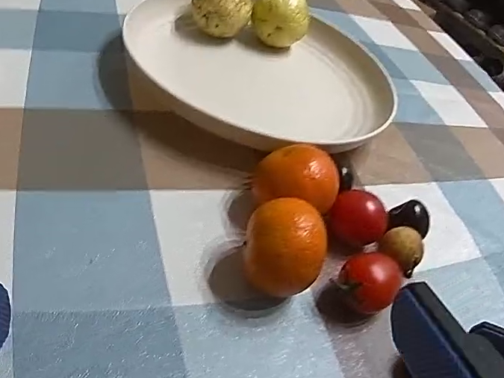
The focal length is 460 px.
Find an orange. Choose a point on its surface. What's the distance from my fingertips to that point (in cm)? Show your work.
Where the fingertips would meet: at (198, 269), depth ≈ 13.1 cm
Orange: at (284, 235), depth ≈ 17.6 cm
Ahead = object depth - fingertip depth = 17.6 - 13.1 = 4.5 cm
Right of the fingertips ≈ 3.4 cm
Down from the fingertips ≈ -0.1 cm
Straight-line distance = √(ahead² + right² + down²) = √(4.5² + 3.4² + (-0.1)²) = 5.6 cm
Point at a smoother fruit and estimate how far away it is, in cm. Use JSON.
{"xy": [371, 279], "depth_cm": 18.5}
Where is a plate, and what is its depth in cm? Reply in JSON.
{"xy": [325, 93], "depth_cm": 33.3}
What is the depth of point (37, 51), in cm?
30.0
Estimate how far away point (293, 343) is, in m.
0.18
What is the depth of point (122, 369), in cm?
15.7
